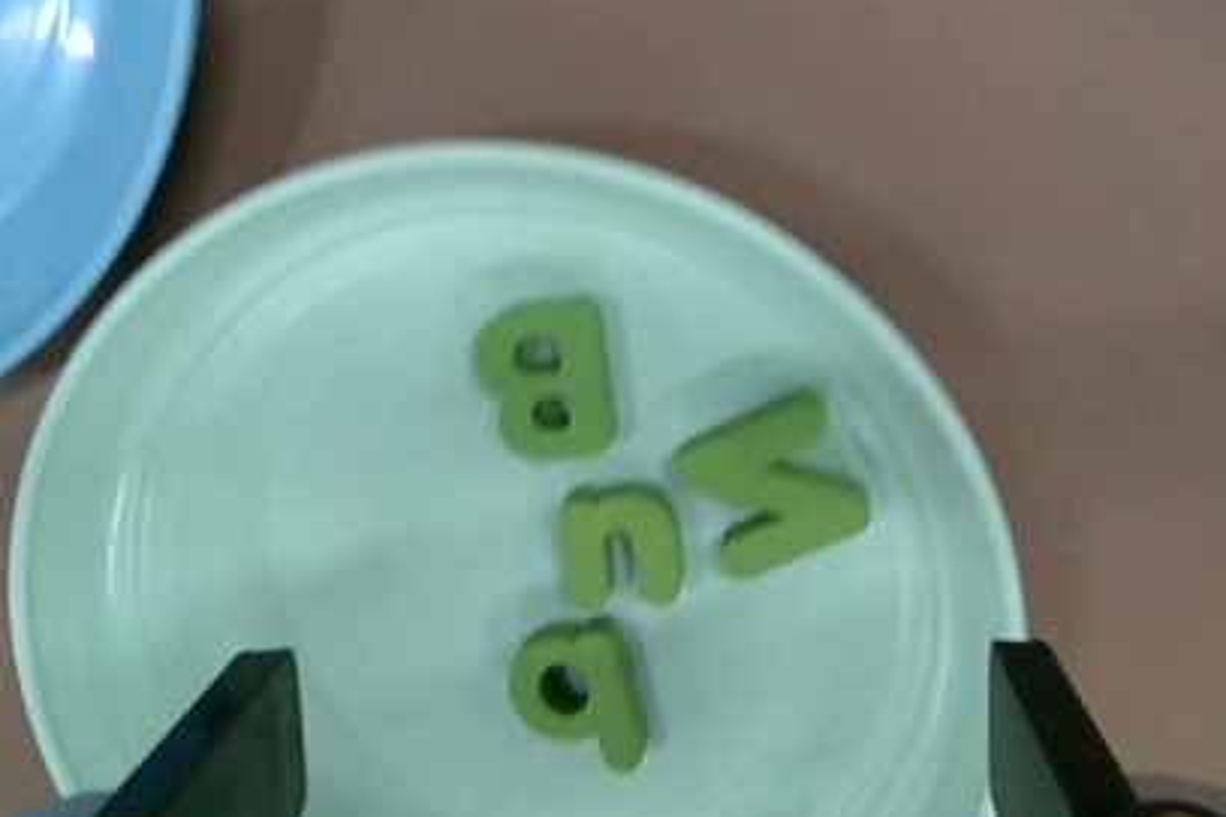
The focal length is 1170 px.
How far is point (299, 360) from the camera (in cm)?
23.7
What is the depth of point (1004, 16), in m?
0.219
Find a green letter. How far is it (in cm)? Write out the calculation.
Position in the image: (811, 511)
Edges: (741, 419), (805, 552)
Size in the image = sqrt((805 - 741)^2 + (552 - 419)^2) = 148 px
Actual size: about 3.0 cm
Depth = focal length * actual size / size in the image = 1170 * 3.0 / 148 = 23.7 cm
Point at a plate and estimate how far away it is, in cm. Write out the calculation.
Position in the image: (320, 435)
Edges: (13, 548), (1010, 548)
Size in the image = 1010 - 13 = 997 px
Actual size: about 19.1 cm
Depth = focal length * actual size / size in the image = 1170 * 19.1 / 997 = 22.4 cm
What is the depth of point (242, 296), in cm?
22.8
